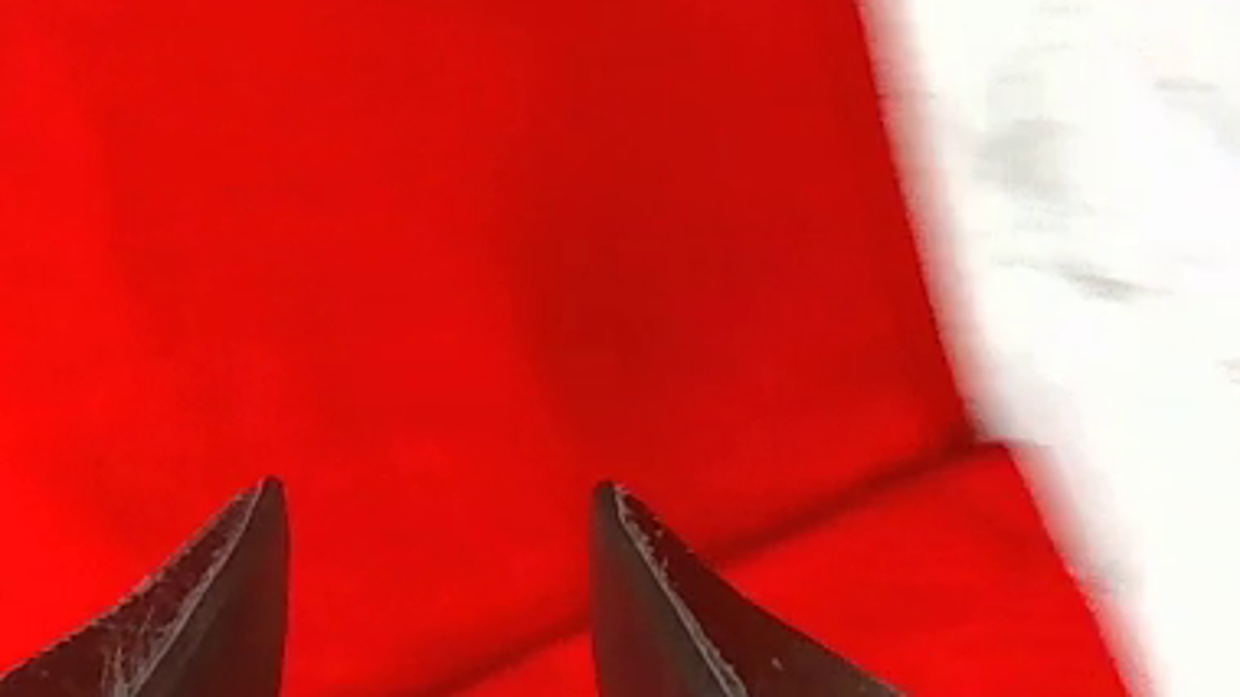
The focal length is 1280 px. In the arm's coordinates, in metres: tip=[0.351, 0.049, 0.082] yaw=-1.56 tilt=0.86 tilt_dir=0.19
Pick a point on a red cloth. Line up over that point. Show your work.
Red cloth: at (70, 47)
Spot straight below the gripper: (522, 460)
Offset right in the picture ≈ -0.079 m
Offset up in the picture ≈ 0.073 m
Picture right, in the arm's axes = (cos(yaw), sin(yaw)) = (cos(-1.56), sin(-1.56)) = (0.011, -1.000)
Picture up, in the arm's axes = (-sin(yaw), cos(yaw)) = (1.000, 0.011)
Move = offset right × picture right + offset up × picture up = -0.079 × (0.011, -1.000) + 0.073 × (1.000, 0.011) = (0.072, 0.080) m
Goal = tip + move = (0.351, 0.049) + (0.072, 0.080) = (0.423, 0.129) m
Length of the move = √(0.072² + 0.080²) = 0.108 m
Already lined up (within 0.02 m)? 0.108 ≥ 0.02, so no
